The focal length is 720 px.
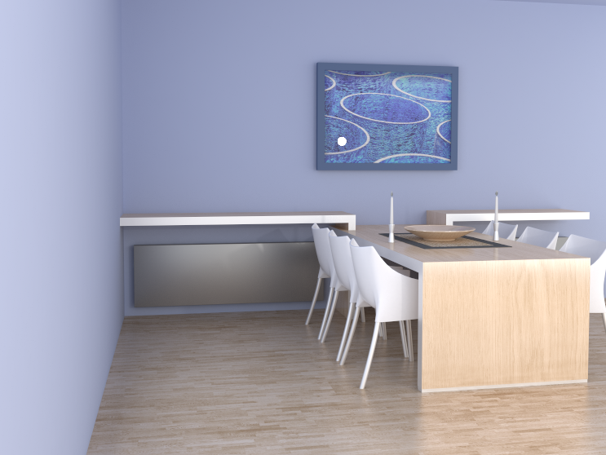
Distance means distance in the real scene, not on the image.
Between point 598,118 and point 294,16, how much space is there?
295 centimetres

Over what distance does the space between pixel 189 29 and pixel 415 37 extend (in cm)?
193

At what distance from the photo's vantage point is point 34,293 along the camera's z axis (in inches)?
77.0

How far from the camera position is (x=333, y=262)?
4.85 meters

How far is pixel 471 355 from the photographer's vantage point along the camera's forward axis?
13.2ft

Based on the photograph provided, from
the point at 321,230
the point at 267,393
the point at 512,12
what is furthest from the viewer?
the point at 512,12

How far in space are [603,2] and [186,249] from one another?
427 centimetres

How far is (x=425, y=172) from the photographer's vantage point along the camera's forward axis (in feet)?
20.8

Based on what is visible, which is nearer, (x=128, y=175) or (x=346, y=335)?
(x=346, y=335)

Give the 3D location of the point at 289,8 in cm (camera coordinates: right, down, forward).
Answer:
(-11, -183, 599)

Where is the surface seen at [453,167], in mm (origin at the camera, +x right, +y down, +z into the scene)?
(1321, -525, 6299)

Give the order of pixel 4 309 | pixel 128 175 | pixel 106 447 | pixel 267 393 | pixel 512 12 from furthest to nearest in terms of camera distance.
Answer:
pixel 512 12, pixel 128 175, pixel 267 393, pixel 106 447, pixel 4 309

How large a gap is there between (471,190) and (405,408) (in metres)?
3.13

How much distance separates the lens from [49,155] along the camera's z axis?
2199mm

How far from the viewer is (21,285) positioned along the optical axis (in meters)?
1.78

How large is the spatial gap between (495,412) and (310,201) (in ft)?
9.47

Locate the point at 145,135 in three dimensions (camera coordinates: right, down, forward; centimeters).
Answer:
(-128, -75, 586)

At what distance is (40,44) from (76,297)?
1.13 metres

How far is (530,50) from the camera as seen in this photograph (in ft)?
21.0

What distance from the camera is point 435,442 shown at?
329cm

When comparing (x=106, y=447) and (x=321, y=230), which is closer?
(x=106, y=447)

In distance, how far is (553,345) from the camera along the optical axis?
411cm

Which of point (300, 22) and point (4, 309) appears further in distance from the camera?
point (300, 22)
